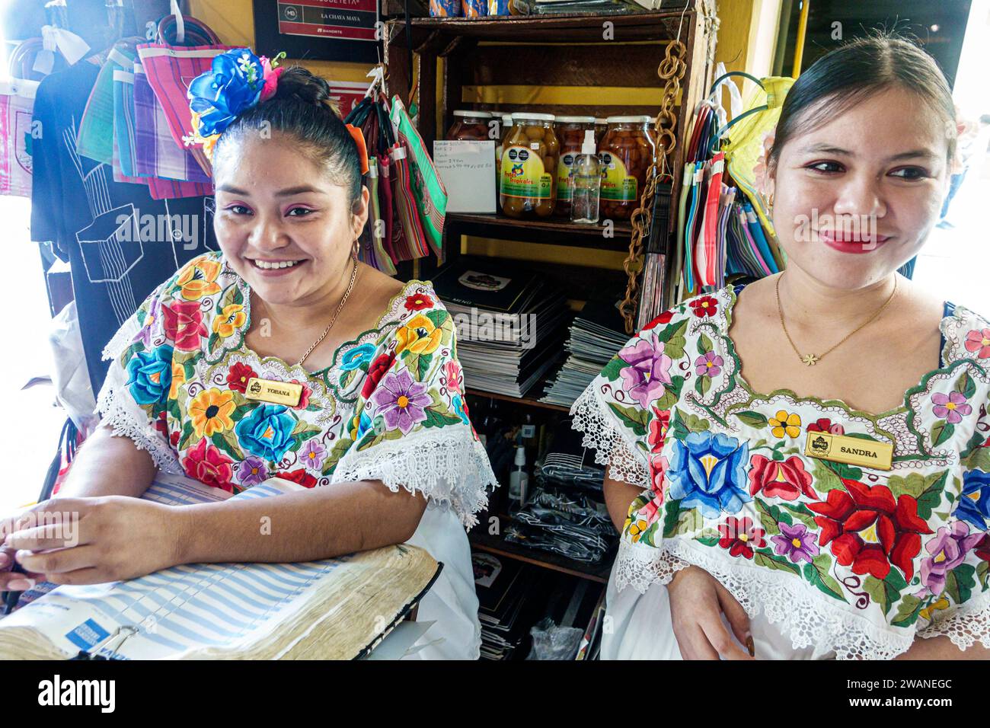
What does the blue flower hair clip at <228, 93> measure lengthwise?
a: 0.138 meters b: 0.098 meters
a
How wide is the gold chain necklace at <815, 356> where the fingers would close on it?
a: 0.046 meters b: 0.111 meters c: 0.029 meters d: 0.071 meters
b
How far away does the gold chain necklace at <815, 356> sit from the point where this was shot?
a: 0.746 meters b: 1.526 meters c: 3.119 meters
a
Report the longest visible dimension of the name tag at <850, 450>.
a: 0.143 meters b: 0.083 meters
b
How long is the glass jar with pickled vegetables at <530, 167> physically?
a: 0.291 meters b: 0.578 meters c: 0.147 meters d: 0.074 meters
c
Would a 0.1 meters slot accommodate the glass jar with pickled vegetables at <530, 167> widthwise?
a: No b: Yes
b
